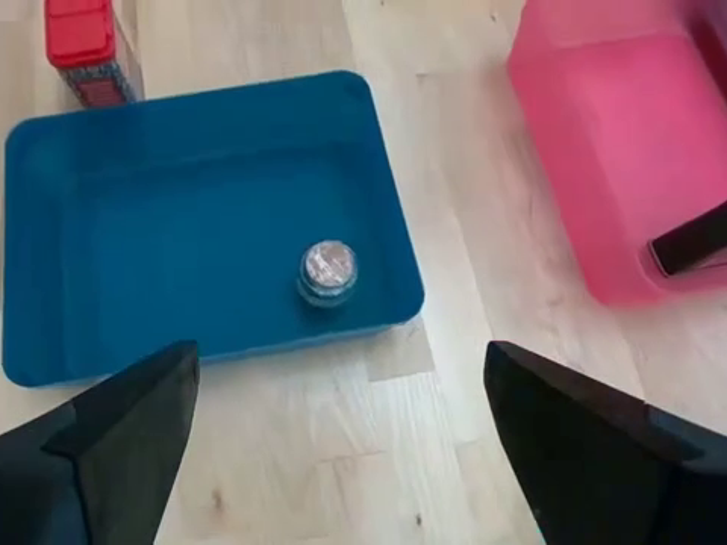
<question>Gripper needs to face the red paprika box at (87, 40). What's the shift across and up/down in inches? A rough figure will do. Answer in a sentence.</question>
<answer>Lining up the fingers on the red paprika box at (87, 40) means moving them 6 inches left and 4 inches up.</answer>
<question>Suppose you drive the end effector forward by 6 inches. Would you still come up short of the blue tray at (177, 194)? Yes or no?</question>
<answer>yes</answer>
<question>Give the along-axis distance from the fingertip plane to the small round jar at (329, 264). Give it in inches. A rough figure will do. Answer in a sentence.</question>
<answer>The gripper's remaining advance to be level with the small round jar at (329, 264) is 8 inches.</answer>
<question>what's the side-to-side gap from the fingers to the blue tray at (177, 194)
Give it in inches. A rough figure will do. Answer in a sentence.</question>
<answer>The lateral offset of the blue tray at (177, 194) from the gripper fingertips is 4 inches left.</answer>
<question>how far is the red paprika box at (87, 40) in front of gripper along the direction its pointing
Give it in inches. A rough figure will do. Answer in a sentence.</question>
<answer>Ignoring sideways offset, the red paprika box at (87, 40) is ahead of the fingertips along the gripper's pointing direction by 11 inches.</answer>
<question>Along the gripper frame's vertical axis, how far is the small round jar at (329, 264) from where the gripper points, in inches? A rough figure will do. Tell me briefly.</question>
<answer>It's 2 inches down in the gripper's frame.</answer>
